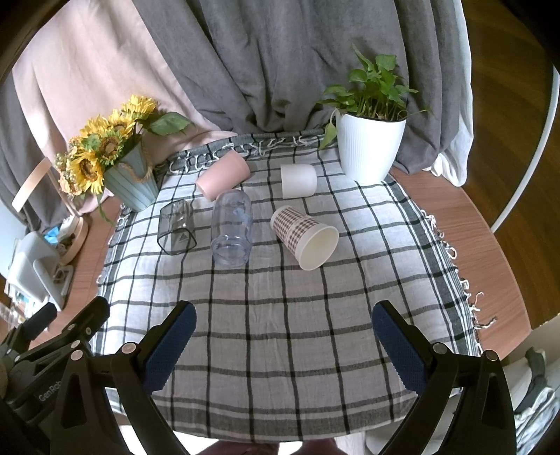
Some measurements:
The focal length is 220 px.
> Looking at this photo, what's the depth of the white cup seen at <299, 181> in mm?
~376 millimetres
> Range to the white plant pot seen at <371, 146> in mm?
~342 millimetres
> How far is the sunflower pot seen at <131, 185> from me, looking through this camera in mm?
~400 millimetres
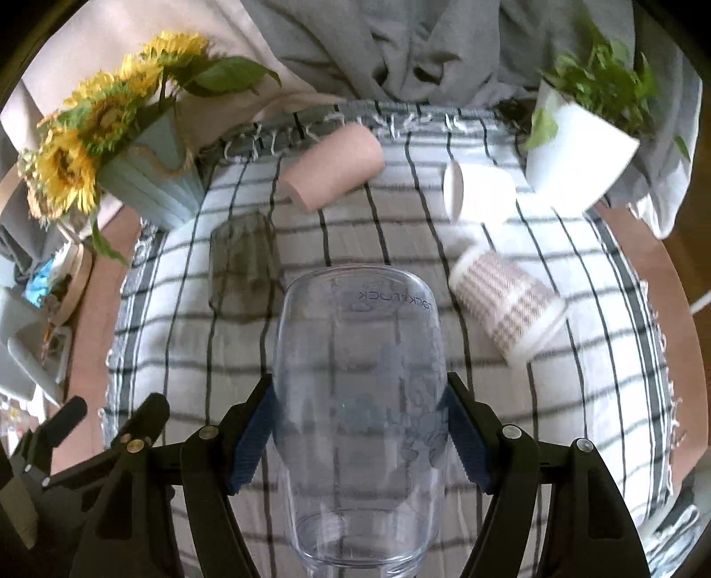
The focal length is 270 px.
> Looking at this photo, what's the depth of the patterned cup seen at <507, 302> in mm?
~176 millimetres
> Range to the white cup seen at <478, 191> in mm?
~224 millimetres
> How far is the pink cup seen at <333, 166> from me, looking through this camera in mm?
~260 millimetres
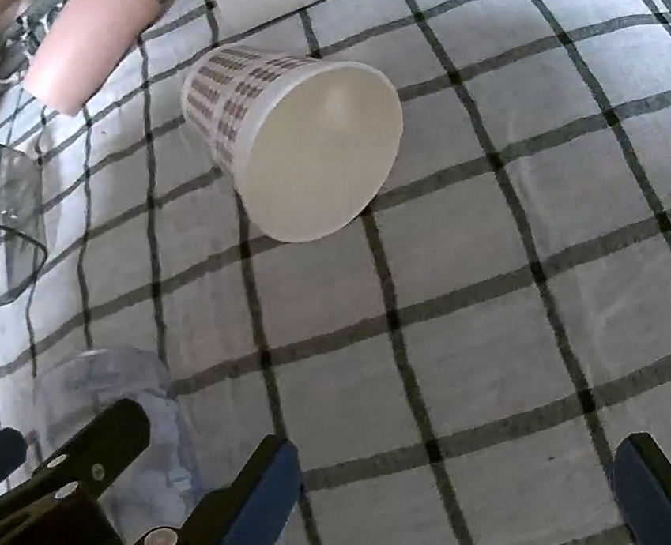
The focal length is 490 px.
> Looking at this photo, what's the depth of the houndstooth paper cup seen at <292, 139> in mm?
~169 millimetres
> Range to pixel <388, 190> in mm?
~209 millimetres
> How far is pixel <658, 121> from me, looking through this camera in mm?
~172 millimetres
